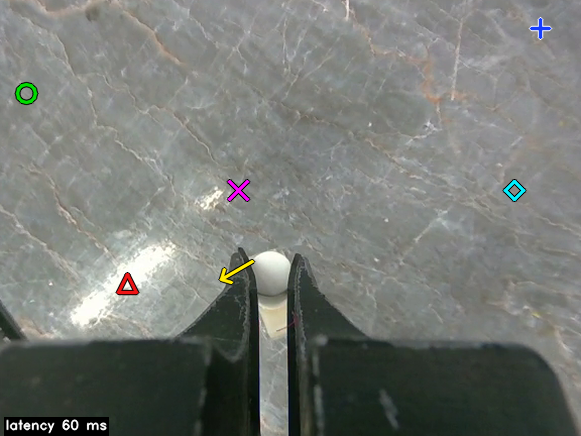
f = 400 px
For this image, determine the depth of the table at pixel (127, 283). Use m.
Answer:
0.243 m
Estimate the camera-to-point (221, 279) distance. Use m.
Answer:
0.244 m
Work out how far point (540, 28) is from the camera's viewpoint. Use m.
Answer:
0.268 m
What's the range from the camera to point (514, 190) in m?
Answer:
0.253 m
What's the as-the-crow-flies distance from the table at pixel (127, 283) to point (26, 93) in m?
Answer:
0.147 m
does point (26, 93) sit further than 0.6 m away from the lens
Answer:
nope
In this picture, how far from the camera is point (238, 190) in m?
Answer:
0.252 m
